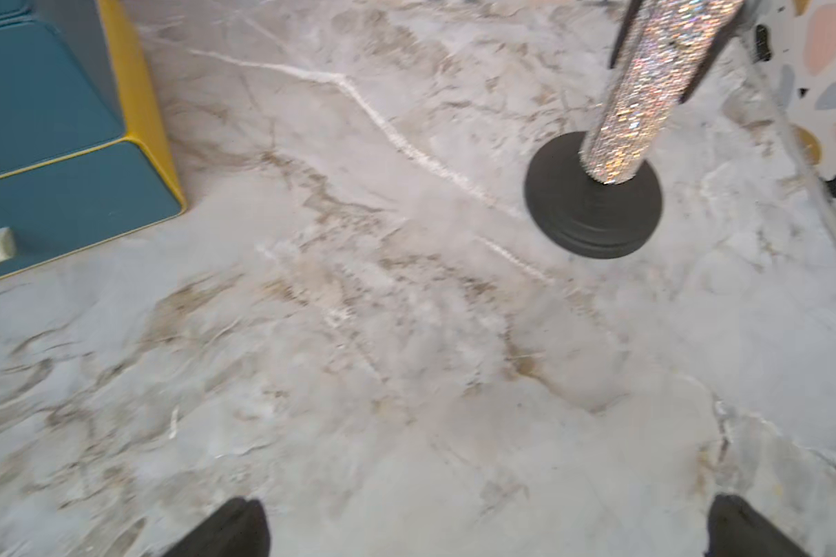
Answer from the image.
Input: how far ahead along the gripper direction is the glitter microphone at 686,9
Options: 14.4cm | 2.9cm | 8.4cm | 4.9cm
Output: 14.4cm
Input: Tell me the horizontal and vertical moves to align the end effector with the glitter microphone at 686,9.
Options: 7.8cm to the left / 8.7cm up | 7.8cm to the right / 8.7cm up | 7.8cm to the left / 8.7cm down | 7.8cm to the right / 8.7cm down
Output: 7.8cm to the right / 8.7cm up
